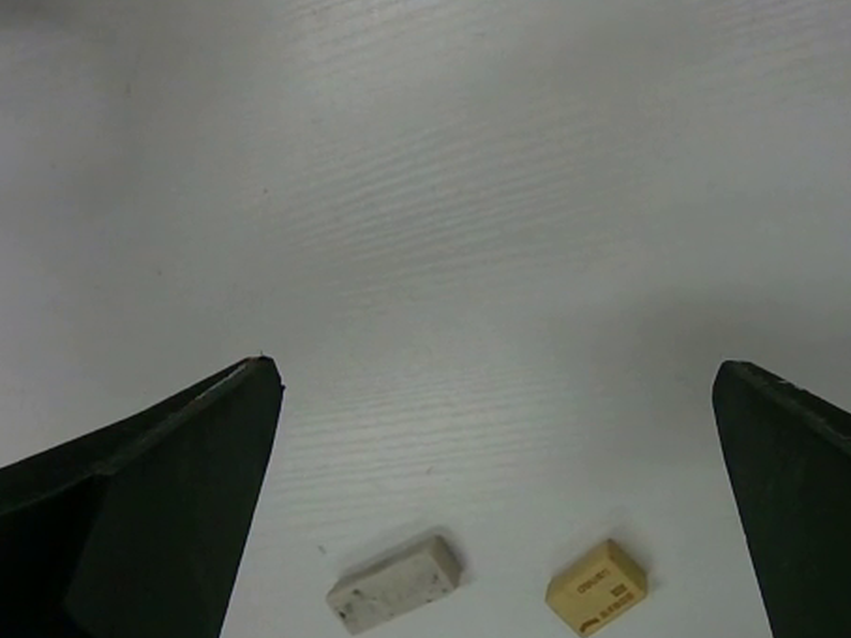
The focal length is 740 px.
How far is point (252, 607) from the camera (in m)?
0.317
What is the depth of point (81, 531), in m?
0.080
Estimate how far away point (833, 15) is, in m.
0.215
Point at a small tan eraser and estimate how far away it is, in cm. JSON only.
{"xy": [604, 584], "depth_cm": 26.6}
